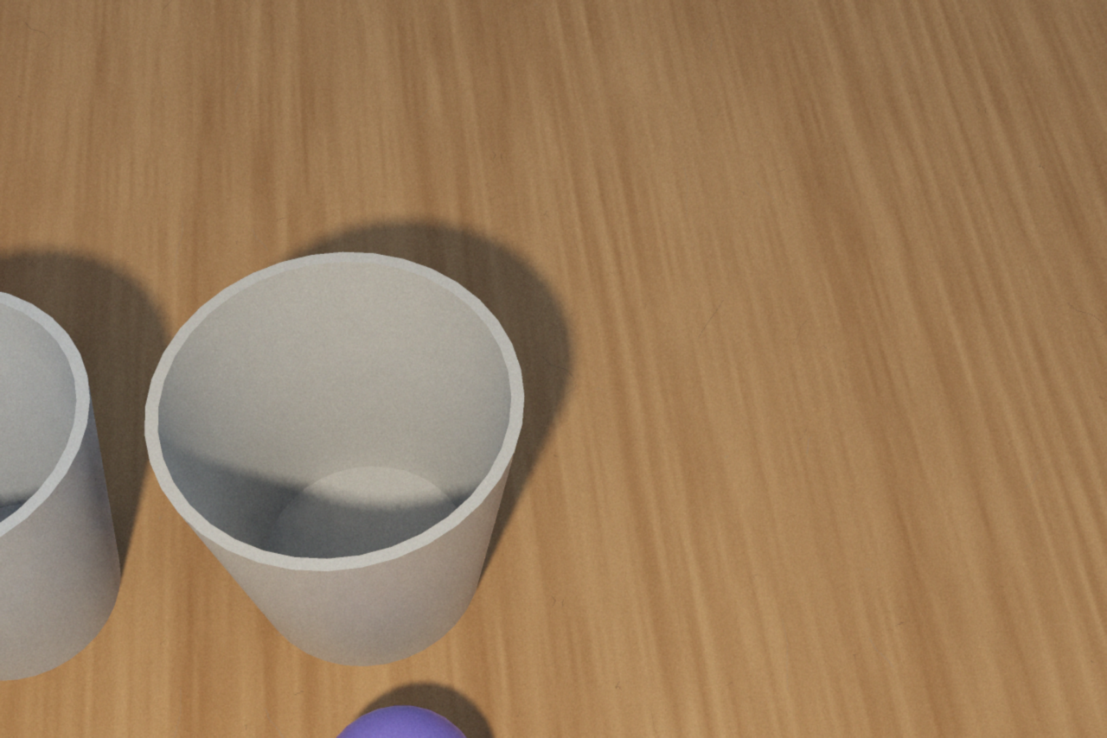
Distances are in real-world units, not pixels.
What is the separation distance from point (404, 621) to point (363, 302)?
0.264 ft

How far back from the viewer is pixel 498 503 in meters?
0.397

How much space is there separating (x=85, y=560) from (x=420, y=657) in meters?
0.090

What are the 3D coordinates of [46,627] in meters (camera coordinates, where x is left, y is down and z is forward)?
(0.126, 0.064, 0.412)

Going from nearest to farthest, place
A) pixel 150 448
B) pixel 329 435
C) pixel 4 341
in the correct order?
pixel 150 448, pixel 4 341, pixel 329 435

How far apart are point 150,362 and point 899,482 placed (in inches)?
8.65

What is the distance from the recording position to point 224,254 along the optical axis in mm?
511

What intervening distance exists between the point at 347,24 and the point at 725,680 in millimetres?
266

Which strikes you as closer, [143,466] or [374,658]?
[374,658]

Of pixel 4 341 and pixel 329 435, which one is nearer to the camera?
pixel 4 341

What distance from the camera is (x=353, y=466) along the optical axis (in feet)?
1.521

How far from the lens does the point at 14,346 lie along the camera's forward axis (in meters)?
0.408

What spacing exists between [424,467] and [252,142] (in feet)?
0.465

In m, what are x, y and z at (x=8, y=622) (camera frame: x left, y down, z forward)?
(0.131, 0.061, 0.398)

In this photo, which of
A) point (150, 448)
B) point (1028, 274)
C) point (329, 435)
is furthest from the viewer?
point (1028, 274)

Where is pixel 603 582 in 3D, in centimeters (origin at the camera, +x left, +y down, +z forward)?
(-1.3, 5.8, 44.9)

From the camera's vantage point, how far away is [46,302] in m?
0.501

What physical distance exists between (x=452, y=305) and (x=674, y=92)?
0.174 meters

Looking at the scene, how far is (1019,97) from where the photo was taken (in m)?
0.546

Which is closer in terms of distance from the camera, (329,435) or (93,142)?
(329,435)

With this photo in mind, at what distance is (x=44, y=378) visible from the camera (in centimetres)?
41.1

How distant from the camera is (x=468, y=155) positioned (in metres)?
0.534

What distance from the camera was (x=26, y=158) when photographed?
53.4cm
